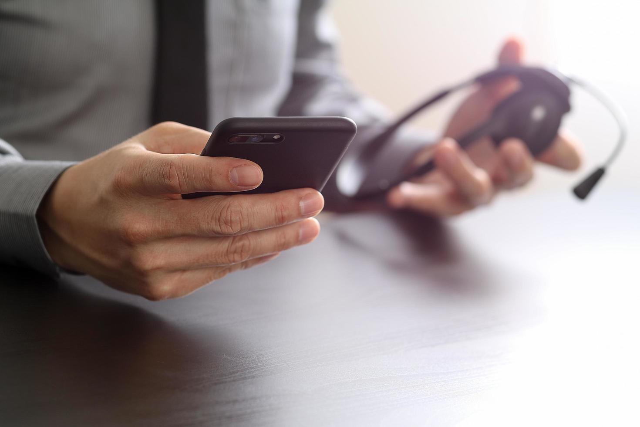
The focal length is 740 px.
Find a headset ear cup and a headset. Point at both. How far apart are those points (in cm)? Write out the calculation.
Headset ear cup: pixel (528, 118), depth ≈ 62.6 cm
Headset: pixel (502, 124), depth ≈ 63.7 cm
Gap across the image ≈ 2.0 cm
Depth gap = 63.7 - 62.6 = 1.1 cm
Straight-line distance = √(gap across the image² + depth gap²) = √(2.0² + 1.1²) = 2.3 cm
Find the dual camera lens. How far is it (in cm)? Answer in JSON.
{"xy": [256, 138], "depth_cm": 34.8}
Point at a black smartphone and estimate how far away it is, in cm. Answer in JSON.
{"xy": [283, 149], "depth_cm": 36.4}
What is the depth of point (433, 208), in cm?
67.6
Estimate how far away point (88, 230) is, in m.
0.40
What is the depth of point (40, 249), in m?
0.42
